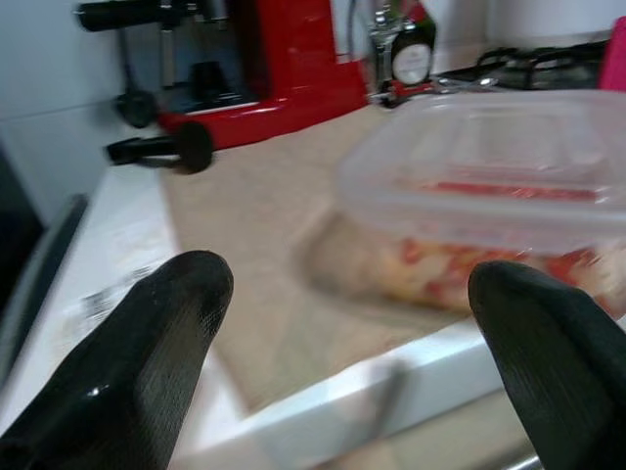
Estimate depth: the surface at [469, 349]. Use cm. It's roughly 16.4 centimetres from the lens.
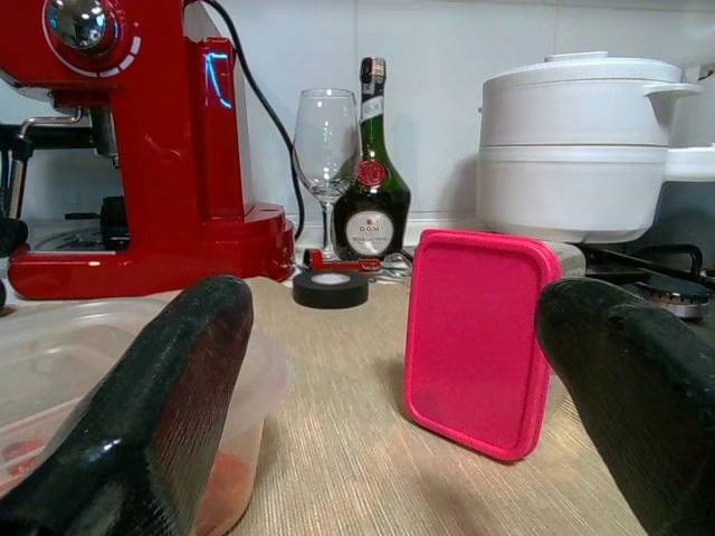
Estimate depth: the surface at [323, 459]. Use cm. It's roughly 19.1 centimetres from the lens.
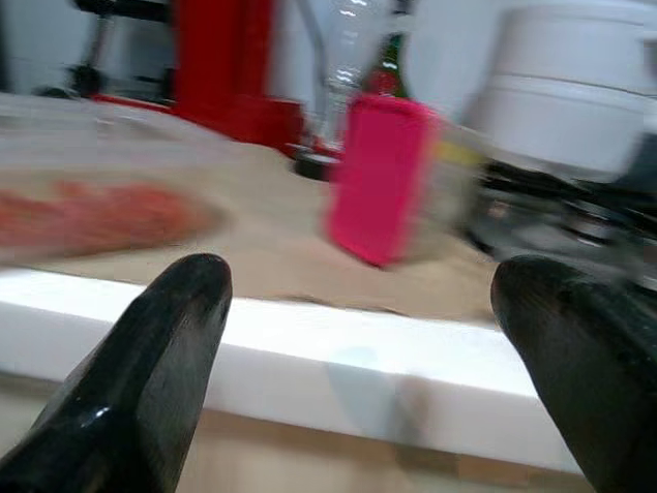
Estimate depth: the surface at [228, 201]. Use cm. It's roughly 31.3 centimetres from the lens.
